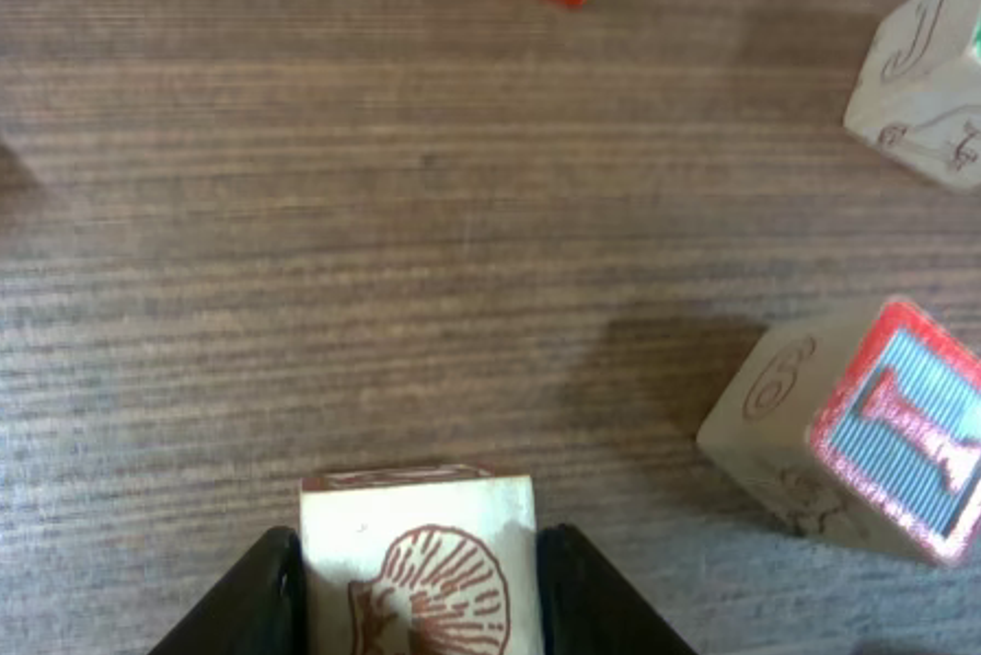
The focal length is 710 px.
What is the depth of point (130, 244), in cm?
12.1
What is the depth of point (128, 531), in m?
0.113
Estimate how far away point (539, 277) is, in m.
0.132
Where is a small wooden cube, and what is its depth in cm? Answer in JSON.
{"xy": [417, 533], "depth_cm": 9.1}
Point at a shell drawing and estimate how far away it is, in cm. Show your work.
Pixel: (432, 610)
Endpoints: (351, 615), (509, 615)
Span in the image = 509 - 351 = 158 px
Real span ~ 2.0 cm
Distance = focal length * real span / span in the image = 710 * 2.0 / 158 = 9.0 cm
